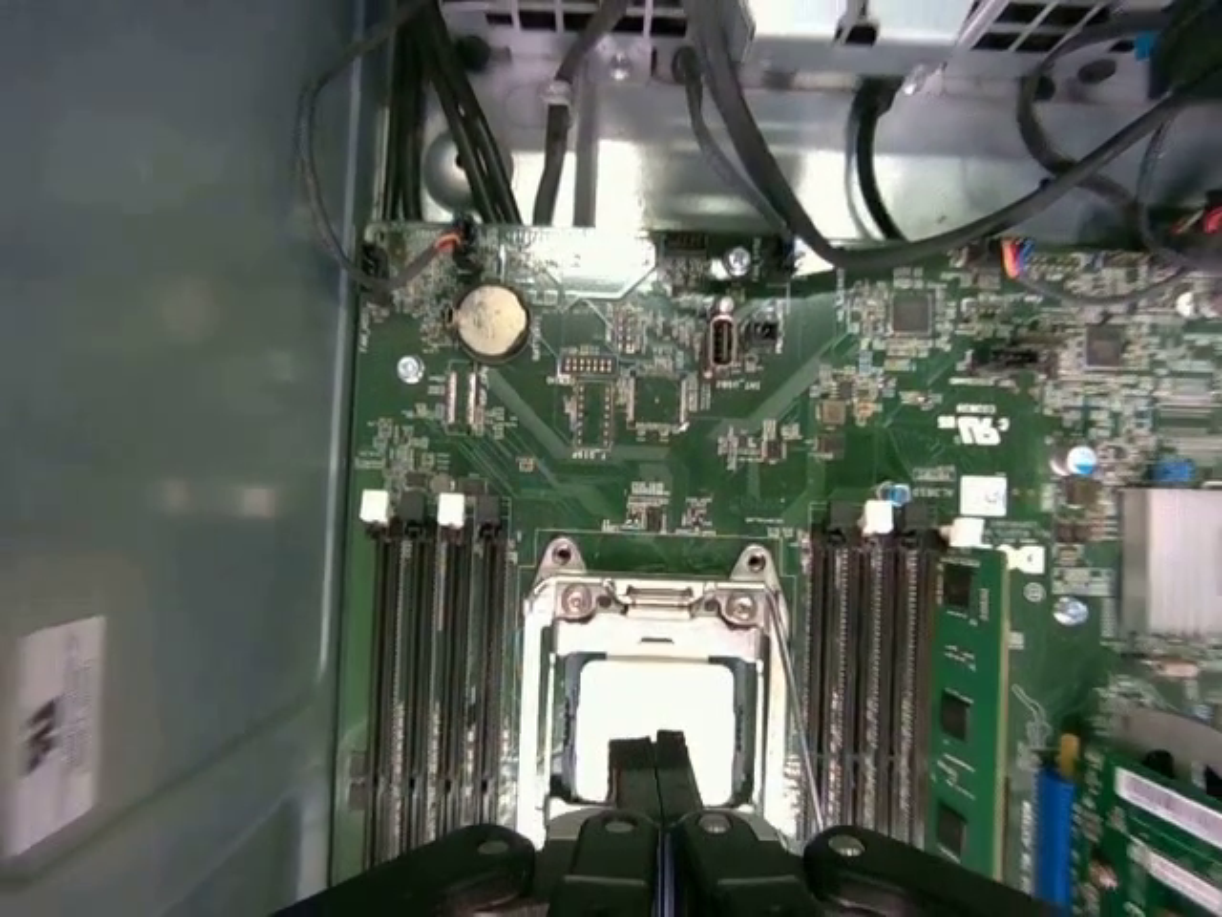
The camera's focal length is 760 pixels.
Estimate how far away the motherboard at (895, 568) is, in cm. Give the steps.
Real span ≈ 23.9 cm
Edges: (348, 551), (1191, 578)
Apparent span = √((1191 - 348)² + (578 - 551)²) = 843 px
Distance from the camera = focal length · real span / apparent span = 760 · 23.9 / 843 = 21.5 cm
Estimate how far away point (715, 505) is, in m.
0.219
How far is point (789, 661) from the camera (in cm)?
21.5
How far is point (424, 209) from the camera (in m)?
0.239
